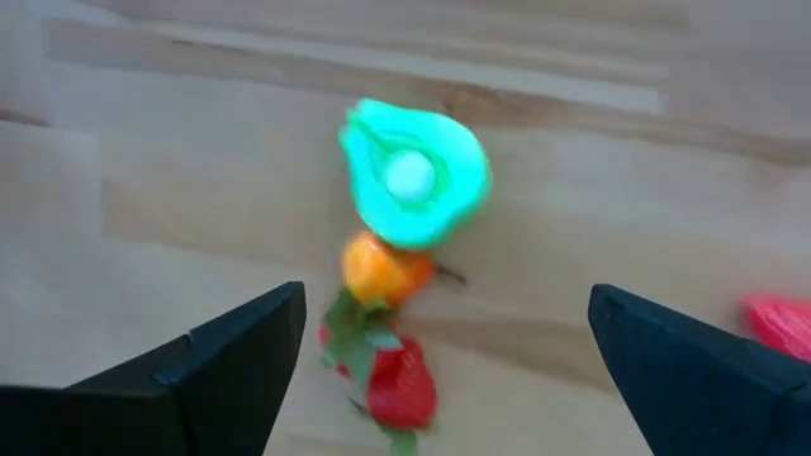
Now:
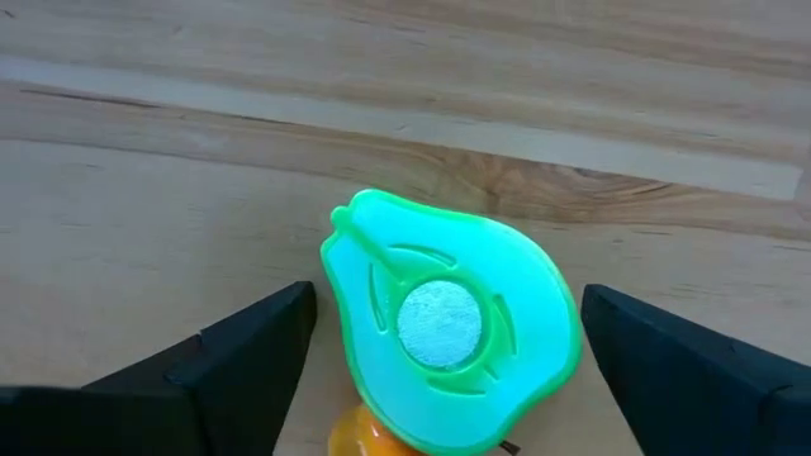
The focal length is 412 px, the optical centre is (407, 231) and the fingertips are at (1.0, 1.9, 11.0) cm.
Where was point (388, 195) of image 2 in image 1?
[380, 103]
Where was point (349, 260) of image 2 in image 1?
[358, 141]
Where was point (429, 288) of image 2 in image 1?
[404, 156]
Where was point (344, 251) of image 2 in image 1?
[355, 136]
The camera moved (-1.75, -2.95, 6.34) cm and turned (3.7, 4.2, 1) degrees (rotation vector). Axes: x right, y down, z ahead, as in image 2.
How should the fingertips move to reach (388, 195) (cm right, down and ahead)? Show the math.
Same point in image 1: (380, 103)
Lens distortion: small
Without the rotation = (380, 103) rotated by (-3.7, -4.2, -1) degrees = (348, 132)
Parallax in y = 132 - 195 = -63 px
Pixels from centre = 132 - 231 = -99 px
Depth = (focal length * move down - pixels from centre * move ahead) / parallax = (412 * (-2.95) - (-99) * 6.34) / (-63) = (-1215.4 - (-627.66)) / (-63) = -587.74 / (-63) = 9.3 cm
Right of the camera = (x - centre x) * depth / focal length = (388 - 407) * 9.3 / 412 = -0.4 cm
Down from the camera = (y - centre y) * depth / focal length = (195 - 231) * 9.3 / 412 = -0.8 cm
From the fingertips = (right, down, depth) - fingertips = (-0.4, -0.8, 9.3) - (1.0, 1.9, 11.0) = (-1.4, -2.7, -1.7) cm
Would closing now pinch that exact spot? no
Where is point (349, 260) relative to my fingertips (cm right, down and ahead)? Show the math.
Same point in image 1: (358, 141)
Lens distortion: small
Without the rotation = (358, 141) rotated by (-3.7, -4.2, -1) degrees = (326, 169)
Parallax in y = 169 - 260 = -91 px
Pixels from centre = 169 - 231 = -62 px
Depth = (focal length * move down - pixels from centre * move ahead) / parallax = (412 * (-2.95) - (-62) * 6.34) / (-91) = (-1215.4 - (-393.08)) / (-91) = -822.32 / (-91) = 9.0 cm
Right of the camera = (x - centre x) * depth / focal length = (349 - 407) * 9.0 / 412 = -1.3 cm
Down from the camera = (y - centre y) * depth / focal length = (260 - 231) * 9.0 / 412 = 0.6 cm
From the fingertips = (right, down, depth) - fingertips = (-1.3, 0.6, 9.0) - (1.0, 1.9, 11.0) = (-2.3, -1.3, -2.0) cm
Would closing now pinch that exact spot? no
